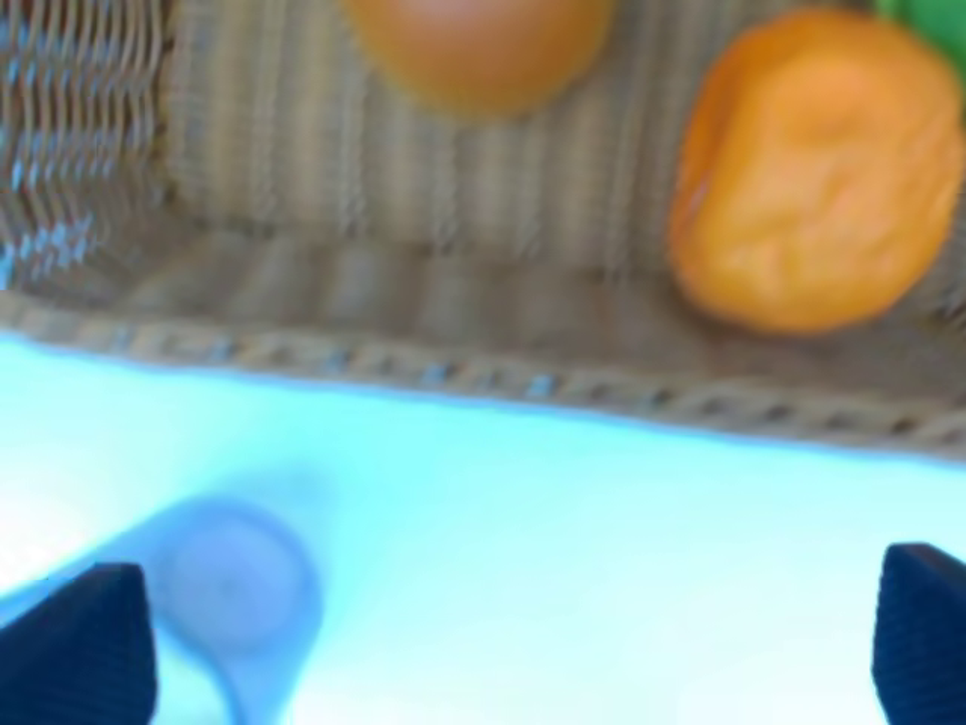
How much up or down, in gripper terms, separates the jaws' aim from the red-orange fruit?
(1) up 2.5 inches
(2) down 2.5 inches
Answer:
(1)
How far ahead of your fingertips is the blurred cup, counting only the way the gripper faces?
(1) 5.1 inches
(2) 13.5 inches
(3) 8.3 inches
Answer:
(1)
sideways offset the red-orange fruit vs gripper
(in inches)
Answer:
left 0.2 inches
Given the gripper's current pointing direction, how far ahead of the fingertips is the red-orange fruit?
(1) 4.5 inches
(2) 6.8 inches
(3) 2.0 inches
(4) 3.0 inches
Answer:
(1)
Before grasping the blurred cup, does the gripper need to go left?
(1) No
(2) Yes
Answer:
(2)
